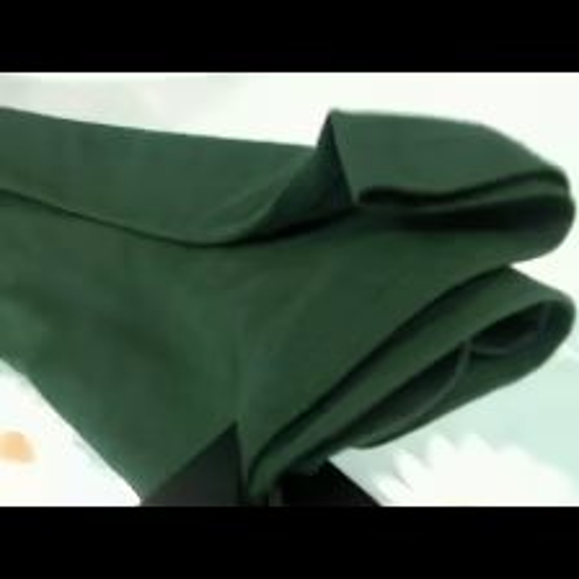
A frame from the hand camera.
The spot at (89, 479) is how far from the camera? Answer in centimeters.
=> That's 41.9 centimeters.
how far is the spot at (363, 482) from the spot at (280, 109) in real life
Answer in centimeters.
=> 21.4 centimeters or so.
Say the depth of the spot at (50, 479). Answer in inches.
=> 17.0 inches or so.
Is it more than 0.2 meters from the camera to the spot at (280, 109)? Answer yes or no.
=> Yes
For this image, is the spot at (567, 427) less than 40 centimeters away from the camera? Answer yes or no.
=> Yes
